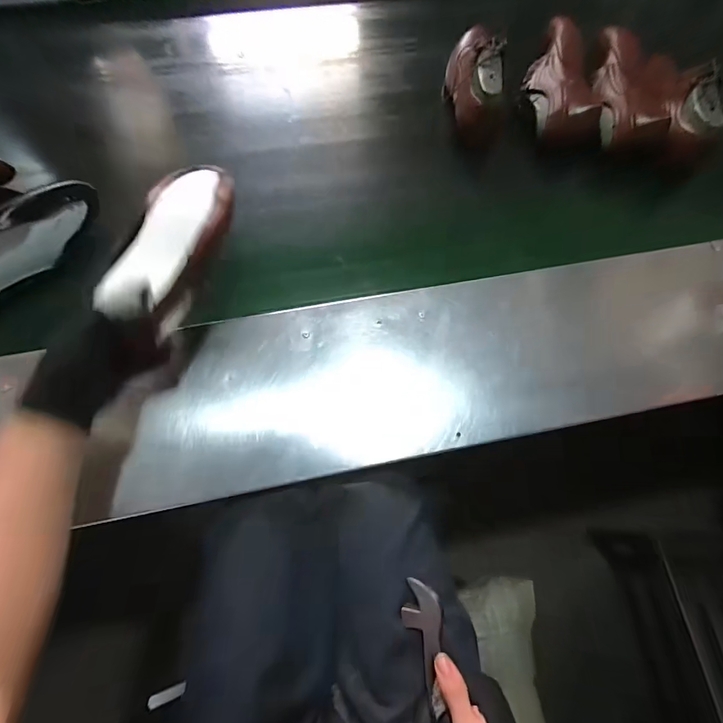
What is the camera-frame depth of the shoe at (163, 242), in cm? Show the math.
Opposite edges: (207, 165), (129, 318)
Actual size across the view ≈ 19.8 cm
Size in the image = √((207 − 129)² + (318 − 165)²) = 172 px
Focal length ≈ 390 px
Depth = focal length × actual size ÷ size in the image = 390 × 19.8 ÷ 172 = 44.9 cm
